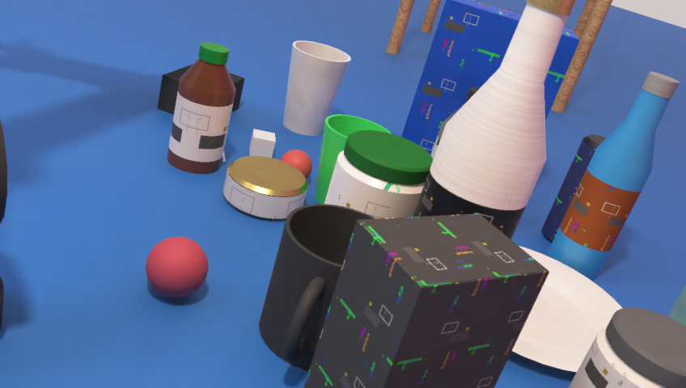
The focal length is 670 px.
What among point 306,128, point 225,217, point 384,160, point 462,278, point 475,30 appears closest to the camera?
point 462,278

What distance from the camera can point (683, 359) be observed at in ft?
1.370

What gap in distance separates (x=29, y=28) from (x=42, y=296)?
2.134ft

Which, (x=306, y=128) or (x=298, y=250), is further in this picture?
(x=306, y=128)

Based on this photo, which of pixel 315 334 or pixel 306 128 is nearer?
pixel 315 334

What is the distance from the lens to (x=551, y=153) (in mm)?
1137

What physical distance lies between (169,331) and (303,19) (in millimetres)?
1177

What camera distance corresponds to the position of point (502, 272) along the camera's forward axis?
1.199ft

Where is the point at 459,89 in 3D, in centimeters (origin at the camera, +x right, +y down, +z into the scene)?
(14.4, -13.0, 82.8)

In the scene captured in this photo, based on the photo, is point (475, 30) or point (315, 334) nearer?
point (315, 334)

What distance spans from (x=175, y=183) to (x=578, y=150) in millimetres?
458

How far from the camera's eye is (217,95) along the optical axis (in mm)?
688

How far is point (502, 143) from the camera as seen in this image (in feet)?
1.478

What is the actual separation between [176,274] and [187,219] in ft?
0.468

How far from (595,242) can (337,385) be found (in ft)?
1.416

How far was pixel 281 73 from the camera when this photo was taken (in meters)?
1.129

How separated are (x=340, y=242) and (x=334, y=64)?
1.231 feet

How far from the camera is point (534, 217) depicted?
2.840 ft

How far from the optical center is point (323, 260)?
45.5 centimetres

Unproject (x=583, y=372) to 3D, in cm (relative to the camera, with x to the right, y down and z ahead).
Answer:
(16.4, 12.1, 45.3)

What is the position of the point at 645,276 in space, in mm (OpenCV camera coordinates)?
(362, 98, 797)

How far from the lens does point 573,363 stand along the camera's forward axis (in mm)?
571

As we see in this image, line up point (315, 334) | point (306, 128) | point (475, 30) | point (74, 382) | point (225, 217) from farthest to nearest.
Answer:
1. point (306, 128)
2. point (475, 30)
3. point (225, 217)
4. point (315, 334)
5. point (74, 382)
